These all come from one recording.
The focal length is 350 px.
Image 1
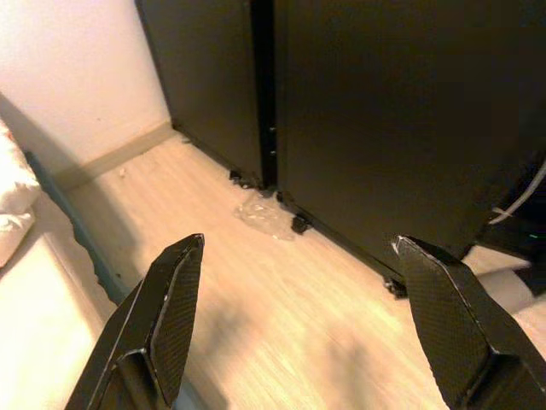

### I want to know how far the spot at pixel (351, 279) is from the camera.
approx. 36.2 inches

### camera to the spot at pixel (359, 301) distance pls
approx. 34.6 inches

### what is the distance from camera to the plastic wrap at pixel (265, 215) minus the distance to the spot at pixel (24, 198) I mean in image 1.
approx. 20.3 inches

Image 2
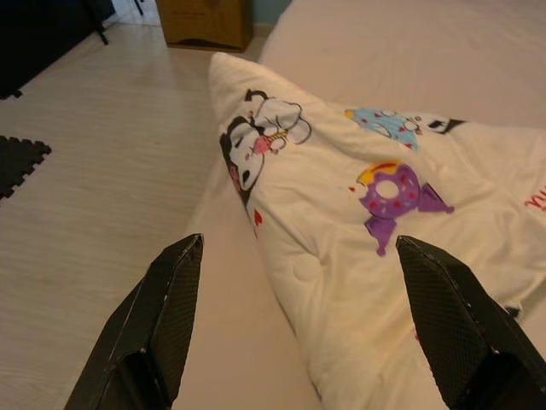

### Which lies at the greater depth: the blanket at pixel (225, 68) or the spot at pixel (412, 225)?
the blanket at pixel (225, 68)

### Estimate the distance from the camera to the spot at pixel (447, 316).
approx. 3.3 inches

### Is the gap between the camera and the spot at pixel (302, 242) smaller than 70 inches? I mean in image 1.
yes

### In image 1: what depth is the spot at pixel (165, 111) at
approx. 46.8 inches

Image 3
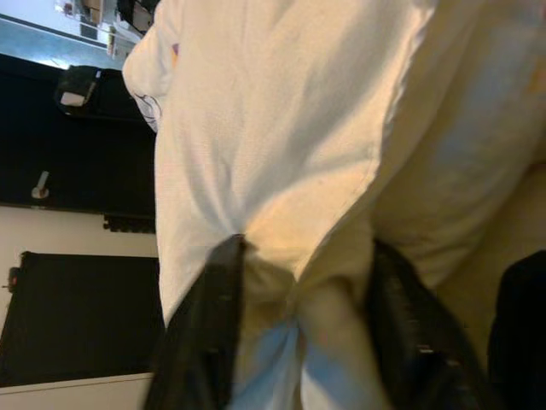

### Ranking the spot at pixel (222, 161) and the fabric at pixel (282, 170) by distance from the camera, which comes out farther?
the spot at pixel (222, 161)

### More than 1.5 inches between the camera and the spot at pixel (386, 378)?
yes

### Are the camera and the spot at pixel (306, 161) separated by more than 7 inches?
no

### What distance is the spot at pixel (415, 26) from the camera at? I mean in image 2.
approx. 35.9 inches

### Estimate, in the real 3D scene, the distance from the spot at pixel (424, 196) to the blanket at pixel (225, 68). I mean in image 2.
approx. 15.4 inches

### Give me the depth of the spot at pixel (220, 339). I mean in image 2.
approx. 18.2 inches

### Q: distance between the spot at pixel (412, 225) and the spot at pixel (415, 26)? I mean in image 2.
approx. 27.9 inches

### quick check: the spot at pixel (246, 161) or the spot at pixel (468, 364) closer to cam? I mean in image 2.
the spot at pixel (468, 364)

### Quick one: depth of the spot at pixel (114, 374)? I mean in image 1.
approx. 2.5 inches

